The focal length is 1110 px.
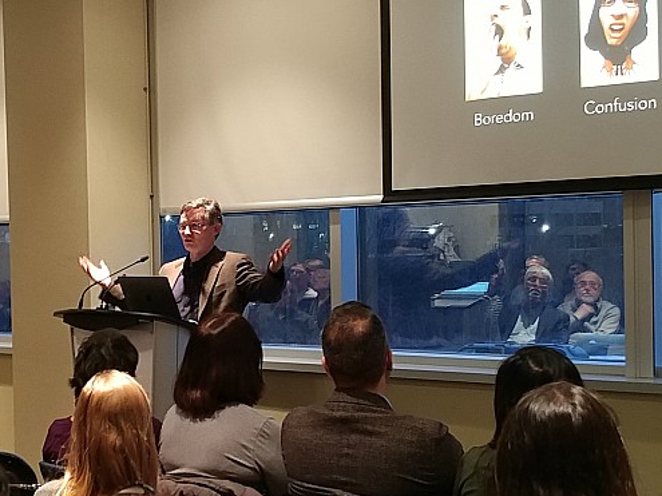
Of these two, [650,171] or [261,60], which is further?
[261,60]

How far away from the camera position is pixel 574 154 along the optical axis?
15.1ft

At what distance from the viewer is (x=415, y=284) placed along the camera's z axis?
5.37m

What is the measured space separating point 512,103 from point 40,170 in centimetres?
258

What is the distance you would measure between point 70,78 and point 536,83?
2.43m

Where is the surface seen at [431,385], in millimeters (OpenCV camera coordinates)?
(449, 623, 5099)

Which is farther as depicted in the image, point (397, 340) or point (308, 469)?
point (397, 340)

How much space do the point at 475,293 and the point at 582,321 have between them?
546 mm

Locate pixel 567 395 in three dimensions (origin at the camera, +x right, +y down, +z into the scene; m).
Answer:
(0.40, 0.25, 1.95)

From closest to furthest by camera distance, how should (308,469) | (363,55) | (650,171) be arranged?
1. (308,469)
2. (650,171)
3. (363,55)

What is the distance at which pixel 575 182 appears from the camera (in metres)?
4.61

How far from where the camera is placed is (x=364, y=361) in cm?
321

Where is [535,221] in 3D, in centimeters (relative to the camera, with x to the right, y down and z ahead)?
(90, -12, 503)

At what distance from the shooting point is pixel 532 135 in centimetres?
471

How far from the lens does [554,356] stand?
2.94 metres

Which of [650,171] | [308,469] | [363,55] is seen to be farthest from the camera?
[363,55]

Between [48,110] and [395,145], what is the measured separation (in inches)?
76.8

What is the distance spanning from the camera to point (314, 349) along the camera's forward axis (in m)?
5.58

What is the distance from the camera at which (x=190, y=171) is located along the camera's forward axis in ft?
19.2

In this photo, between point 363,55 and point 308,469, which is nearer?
point 308,469

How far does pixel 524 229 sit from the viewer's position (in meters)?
5.07

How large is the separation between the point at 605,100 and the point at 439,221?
42.6 inches

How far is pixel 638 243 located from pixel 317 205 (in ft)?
5.05
